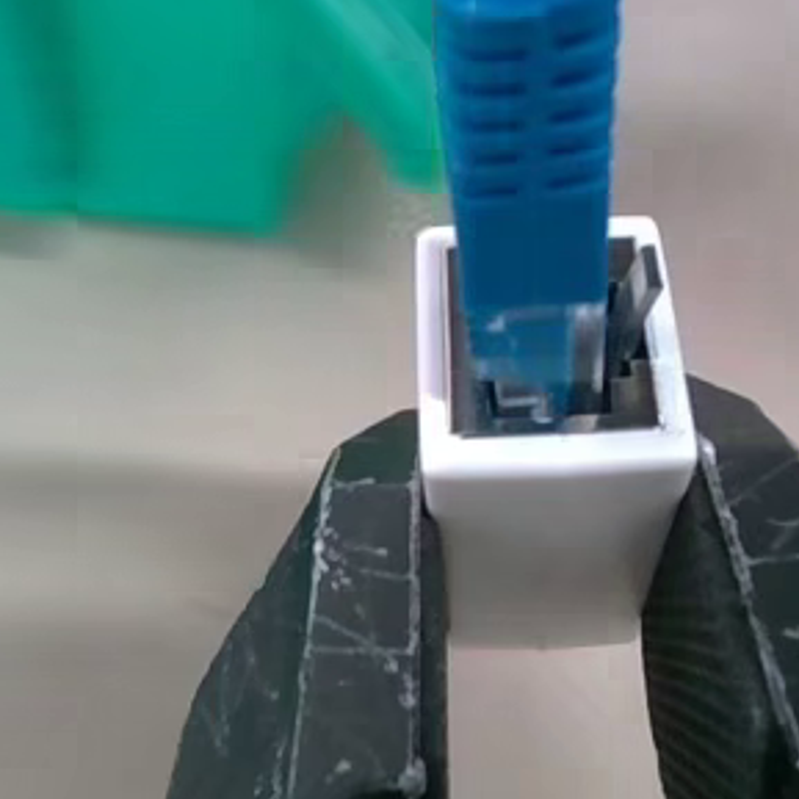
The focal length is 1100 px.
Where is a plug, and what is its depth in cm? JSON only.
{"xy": [551, 510], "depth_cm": 7.6}
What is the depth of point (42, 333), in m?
0.145
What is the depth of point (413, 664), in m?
0.063
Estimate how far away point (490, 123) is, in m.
0.061
